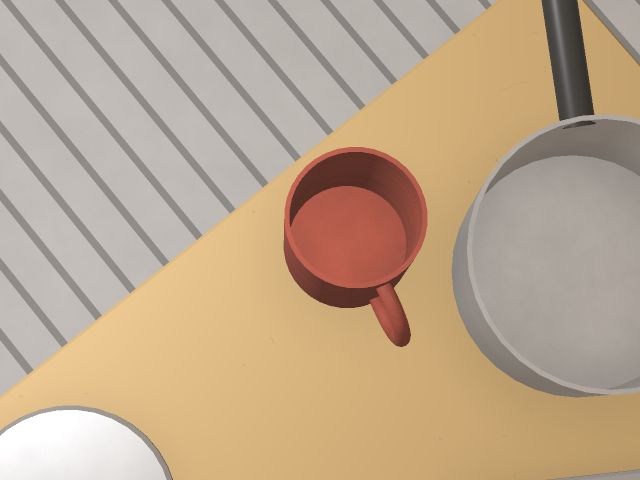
Given 120 centimetres, is the spot at (455, 456) nearer the camera than that?
Answer:
Yes.
what depth is the mug at pixel (355, 232) at
Answer in cm.
Answer:
92.1
depth check: the spot at (187, 113) vs the spot at (529, 245), which is farther
Answer:
spot at (187, 113)
From the camera, how far is the spot at (322, 251), in cm?
Answer:
91.8
Say the depth of the spot at (463, 411). Answer in cm.
Answer:
90.9
i need the depth for the spot at (540, 374)
Answer in cm.
Answer:
81.9
